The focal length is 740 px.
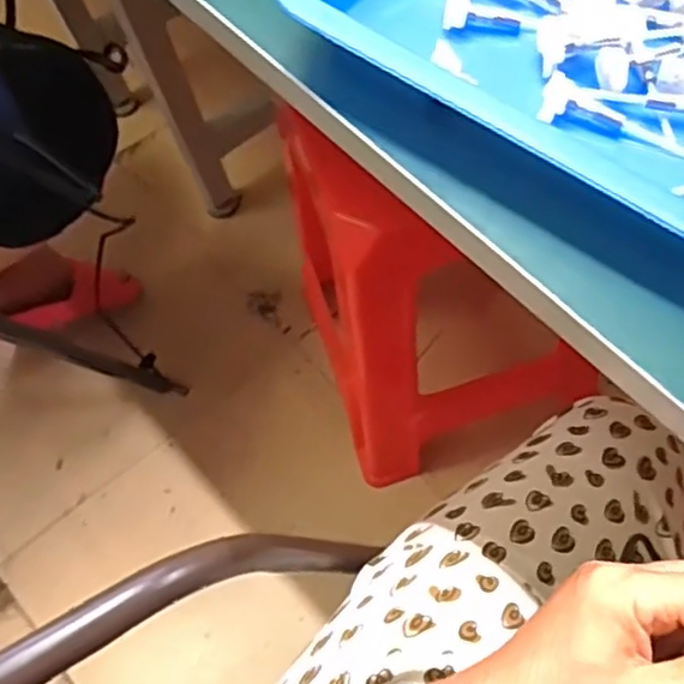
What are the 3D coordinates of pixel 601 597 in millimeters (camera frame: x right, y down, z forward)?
(89, 88, 237)

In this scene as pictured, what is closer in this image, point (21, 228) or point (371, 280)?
point (371, 280)

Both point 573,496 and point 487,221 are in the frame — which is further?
point 573,496

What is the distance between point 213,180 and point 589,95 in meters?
1.024

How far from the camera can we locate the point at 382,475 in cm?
101.4

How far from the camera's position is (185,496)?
3.601 feet

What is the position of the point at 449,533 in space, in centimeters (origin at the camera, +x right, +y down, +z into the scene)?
(7.3, 13.0, 48.5)

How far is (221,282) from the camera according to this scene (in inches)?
53.49

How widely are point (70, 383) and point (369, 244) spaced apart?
2.384 ft

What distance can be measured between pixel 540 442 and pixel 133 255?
2.956ft

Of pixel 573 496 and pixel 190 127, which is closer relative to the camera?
pixel 573 496

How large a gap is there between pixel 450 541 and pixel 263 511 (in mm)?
649

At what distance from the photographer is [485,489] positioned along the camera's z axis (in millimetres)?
504

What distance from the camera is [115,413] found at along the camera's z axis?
1.189m

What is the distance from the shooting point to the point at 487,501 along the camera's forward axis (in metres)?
0.490

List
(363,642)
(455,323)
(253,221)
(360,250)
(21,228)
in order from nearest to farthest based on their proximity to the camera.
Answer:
1. (363,642)
2. (360,250)
3. (21,228)
4. (455,323)
5. (253,221)

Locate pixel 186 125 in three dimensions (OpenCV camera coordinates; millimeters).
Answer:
(-220, -315, 1210)

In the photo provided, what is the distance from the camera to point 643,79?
323 millimetres

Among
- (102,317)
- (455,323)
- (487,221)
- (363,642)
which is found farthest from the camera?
(102,317)

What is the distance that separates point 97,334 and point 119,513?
0.274 metres

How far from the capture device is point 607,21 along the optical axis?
33.4 cm

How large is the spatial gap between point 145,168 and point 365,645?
1.163m

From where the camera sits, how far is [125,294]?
4.110 feet
